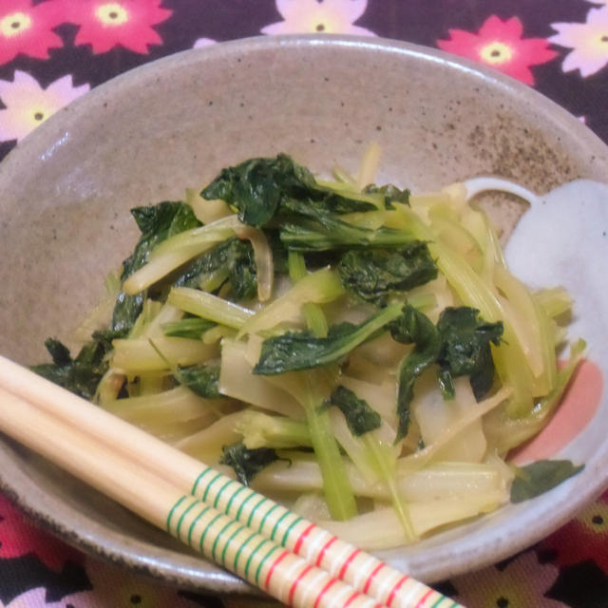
From where this photo was taken, how far away is the pale yellow vegetable strip at pixel (x=485, y=306)? Reply in plain English. Roughly 9.2 inches from the viewpoint.
Distance from camera: which is greater, the food in bowl or the surface at (x=94, y=70)? Reply in plain English. The surface at (x=94, y=70) is the farther one.
Estimate, in the real 3D scene, the distance from the food in bowl at pixel (x=331, y=347) to the pale yellow vegetable strip at pixel (x=485, y=306). Reply in plain English. That's roughly 1.5 inches.
